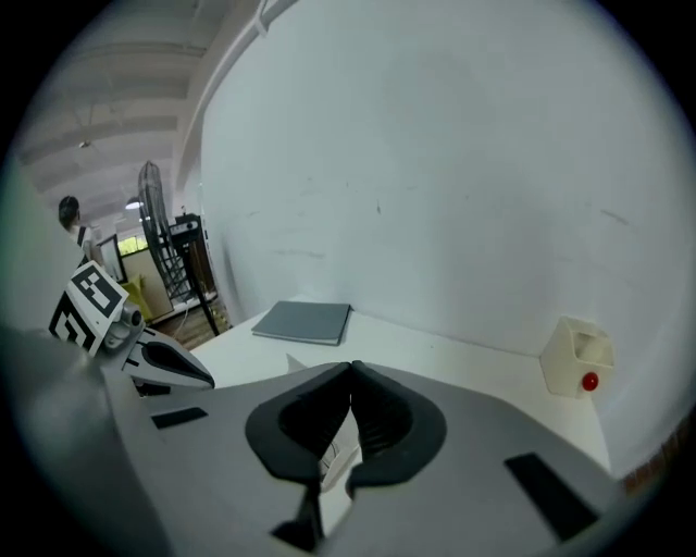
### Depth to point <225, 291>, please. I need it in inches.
47.7 inches

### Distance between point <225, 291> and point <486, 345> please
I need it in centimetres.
164.5 centimetres

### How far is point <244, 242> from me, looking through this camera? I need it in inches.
28.8 inches

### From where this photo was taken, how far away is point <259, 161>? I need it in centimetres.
50.1 centimetres

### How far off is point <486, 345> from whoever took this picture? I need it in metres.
0.283 metres

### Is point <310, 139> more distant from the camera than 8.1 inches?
yes

